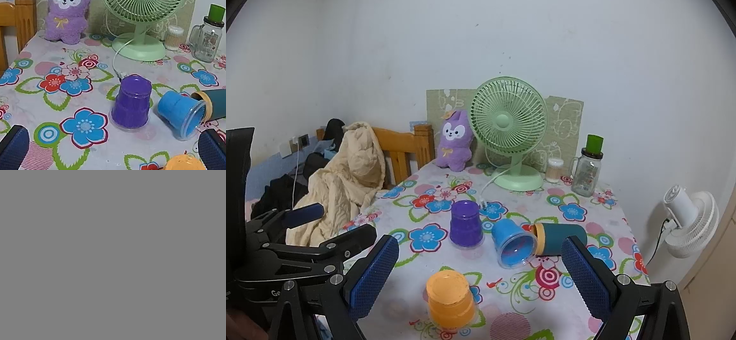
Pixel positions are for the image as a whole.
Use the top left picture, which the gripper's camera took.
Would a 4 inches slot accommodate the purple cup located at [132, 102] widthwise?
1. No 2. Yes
2.
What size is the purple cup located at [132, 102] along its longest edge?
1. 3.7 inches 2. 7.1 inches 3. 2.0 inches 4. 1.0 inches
1.
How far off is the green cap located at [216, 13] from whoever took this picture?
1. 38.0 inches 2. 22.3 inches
2.
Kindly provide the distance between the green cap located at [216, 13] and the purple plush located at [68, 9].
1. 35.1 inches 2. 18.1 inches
2.
